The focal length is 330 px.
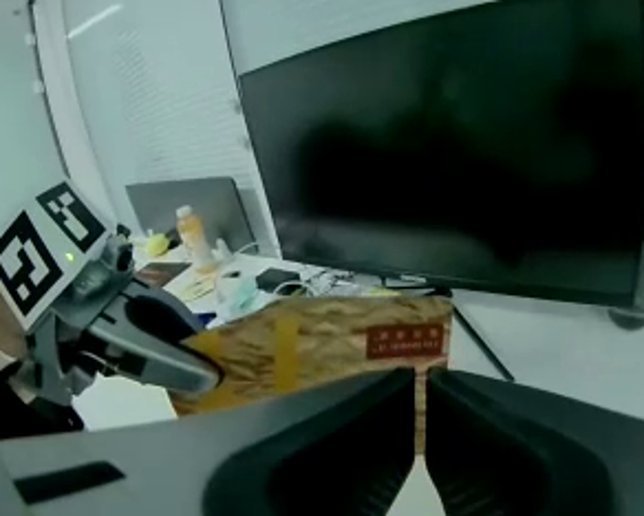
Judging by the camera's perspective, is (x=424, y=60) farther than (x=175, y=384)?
Yes

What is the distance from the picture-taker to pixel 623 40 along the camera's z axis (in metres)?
0.185

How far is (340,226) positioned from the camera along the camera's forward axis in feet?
1.793

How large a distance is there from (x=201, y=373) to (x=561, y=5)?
0.453m

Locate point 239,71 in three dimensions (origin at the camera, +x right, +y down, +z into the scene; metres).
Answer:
(-0.219, -0.436, 0.756)

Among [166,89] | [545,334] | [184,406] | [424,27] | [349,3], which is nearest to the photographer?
[184,406]

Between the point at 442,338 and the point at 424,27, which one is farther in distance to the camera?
the point at 424,27

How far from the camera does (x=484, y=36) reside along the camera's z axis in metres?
0.276

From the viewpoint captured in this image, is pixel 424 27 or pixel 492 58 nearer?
pixel 492 58

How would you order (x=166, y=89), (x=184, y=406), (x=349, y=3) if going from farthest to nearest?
(x=166, y=89)
(x=349, y=3)
(x=184, y=406)

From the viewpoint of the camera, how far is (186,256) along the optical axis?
45.47 inches

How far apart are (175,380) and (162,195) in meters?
1.087

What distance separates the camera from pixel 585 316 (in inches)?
16.92

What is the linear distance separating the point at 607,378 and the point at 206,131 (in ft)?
3.425

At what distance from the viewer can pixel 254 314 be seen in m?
0.270

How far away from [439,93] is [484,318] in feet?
1.230

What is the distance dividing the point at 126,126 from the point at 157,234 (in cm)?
43.0

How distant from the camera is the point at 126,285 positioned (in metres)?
0.280

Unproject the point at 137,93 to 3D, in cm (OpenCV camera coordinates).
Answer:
(-66.7, -53.6, 108.0)

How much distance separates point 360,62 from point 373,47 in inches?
1.12

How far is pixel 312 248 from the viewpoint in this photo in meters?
0.622

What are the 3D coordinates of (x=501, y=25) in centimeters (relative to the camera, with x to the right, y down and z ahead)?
(17.1, -24.0, 25.8)

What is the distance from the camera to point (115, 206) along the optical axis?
165.2 centimetres
